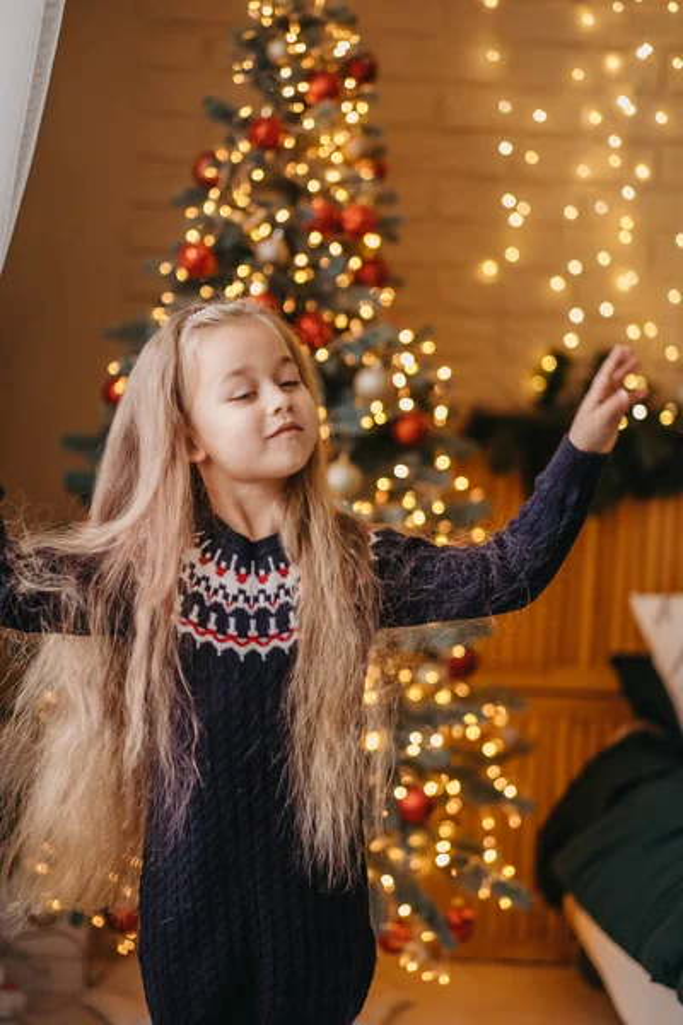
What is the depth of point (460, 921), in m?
2.645
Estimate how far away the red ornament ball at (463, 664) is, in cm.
256.2
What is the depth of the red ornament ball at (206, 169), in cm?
252.5
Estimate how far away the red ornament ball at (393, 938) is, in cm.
251.8
